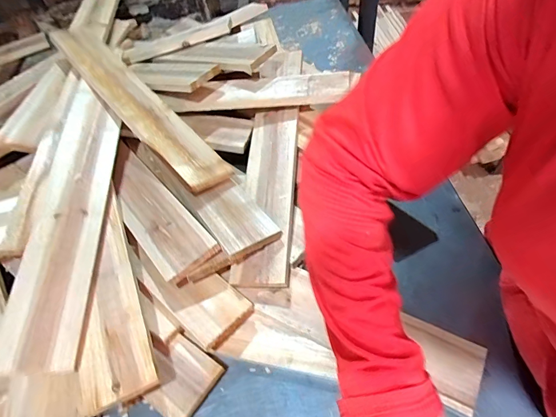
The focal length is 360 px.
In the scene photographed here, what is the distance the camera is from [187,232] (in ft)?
1.60

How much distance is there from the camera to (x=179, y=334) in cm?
46.5

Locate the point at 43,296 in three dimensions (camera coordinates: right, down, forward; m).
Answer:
(-0.274, 0.103, 0.423)

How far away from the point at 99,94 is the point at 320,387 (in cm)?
57.6

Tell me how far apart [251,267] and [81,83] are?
1.529 feet

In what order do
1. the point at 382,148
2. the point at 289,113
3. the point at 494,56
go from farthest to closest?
the point at 289,113
the point at 382,148
the point at 494,56

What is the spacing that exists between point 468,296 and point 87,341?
1.643 feet

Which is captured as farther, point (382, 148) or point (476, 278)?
point (476, 278)

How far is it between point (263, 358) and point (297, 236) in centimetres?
17.1

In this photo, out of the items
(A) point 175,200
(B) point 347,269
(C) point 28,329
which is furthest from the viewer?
(A) point 175,200

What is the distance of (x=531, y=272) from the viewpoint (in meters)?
0.21

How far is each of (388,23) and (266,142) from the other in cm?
92.1

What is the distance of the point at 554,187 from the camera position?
0.19 m

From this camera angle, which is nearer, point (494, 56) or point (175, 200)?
point (494, 56)

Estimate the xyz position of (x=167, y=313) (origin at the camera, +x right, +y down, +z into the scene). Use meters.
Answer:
(-0.143, 0.136, 0.467)

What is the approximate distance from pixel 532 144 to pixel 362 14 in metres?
0.90

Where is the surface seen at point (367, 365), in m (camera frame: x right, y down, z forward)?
(0.070, 0.123, 0.284)

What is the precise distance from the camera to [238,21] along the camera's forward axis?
0.91 meters

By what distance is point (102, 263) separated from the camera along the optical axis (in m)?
0.48

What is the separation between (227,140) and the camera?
626 millimetres

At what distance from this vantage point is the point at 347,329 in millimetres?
291

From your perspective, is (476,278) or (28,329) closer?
(28,329)

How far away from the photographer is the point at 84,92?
24.99 inches
